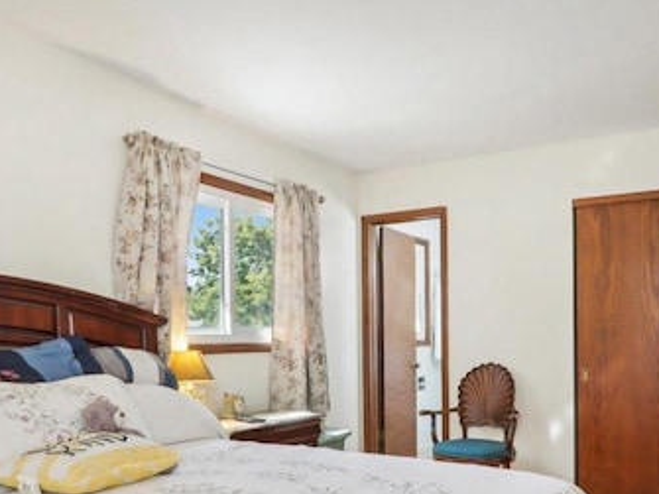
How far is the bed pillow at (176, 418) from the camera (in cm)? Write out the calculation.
Edge pixels: (126, 386), (225, 436)
True span ≈ 45.3 cm
Span in pixels = √((225 − 126)² + (436 − 386)²) = 111 px
Focal length ≈ 600 px
Distance = focal length × true span / span in pixels = 600 × 45.3 / 111 = 244.9 cm
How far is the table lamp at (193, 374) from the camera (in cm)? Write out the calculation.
Edge pixels: (181, 349), (203, 400)
True span ≈ 28.9 cm
Span in pixels = √((203 − 181)² + (400 − 349)²) = 56 px
Distance = focal length × true span / span in pixels = 600 × 28.9 / 56 = 309.6 cm
